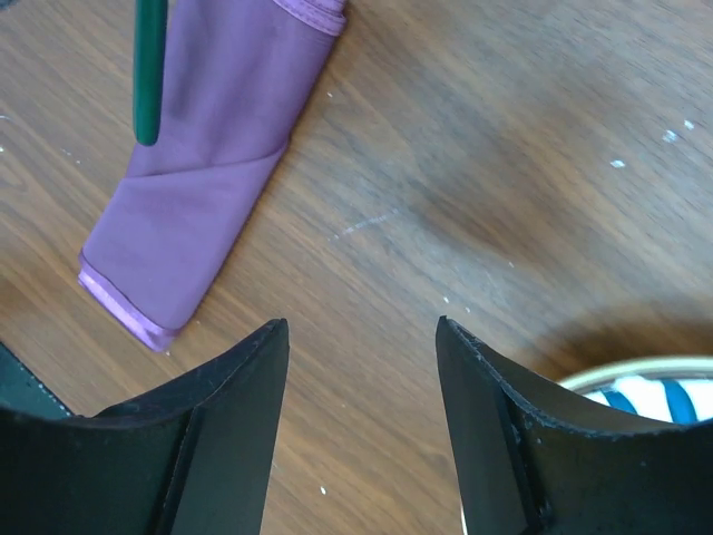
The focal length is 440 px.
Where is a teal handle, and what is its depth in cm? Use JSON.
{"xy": [147, 49], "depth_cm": 18.7}
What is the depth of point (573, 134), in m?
0.183
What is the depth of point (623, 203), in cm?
18.3
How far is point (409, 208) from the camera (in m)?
0.221
